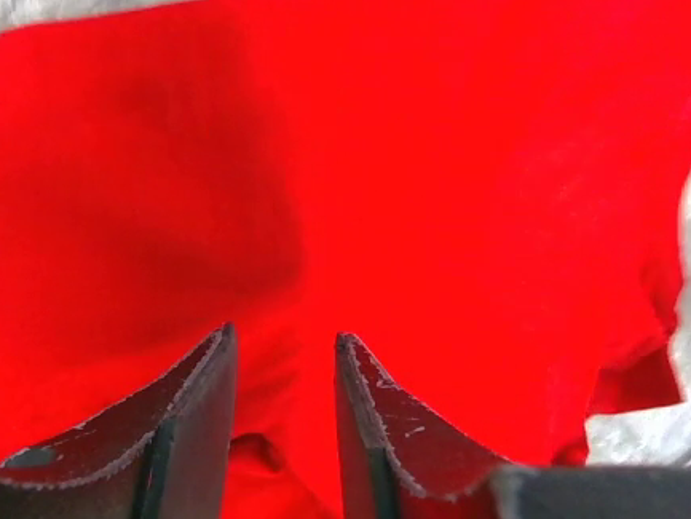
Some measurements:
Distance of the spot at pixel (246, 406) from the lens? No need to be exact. Roughly 18 centimetres.
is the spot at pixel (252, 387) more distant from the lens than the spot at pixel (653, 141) no
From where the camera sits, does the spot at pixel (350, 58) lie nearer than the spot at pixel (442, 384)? yes
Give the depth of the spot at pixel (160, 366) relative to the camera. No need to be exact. Approximately 16 centimetres.
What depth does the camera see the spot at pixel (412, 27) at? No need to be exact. Looks like 18 centimetres.
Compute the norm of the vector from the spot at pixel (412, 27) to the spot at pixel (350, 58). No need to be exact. It's about 2 centimetres.
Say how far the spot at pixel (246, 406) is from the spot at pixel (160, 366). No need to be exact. Somewhere around 3 centimetres.
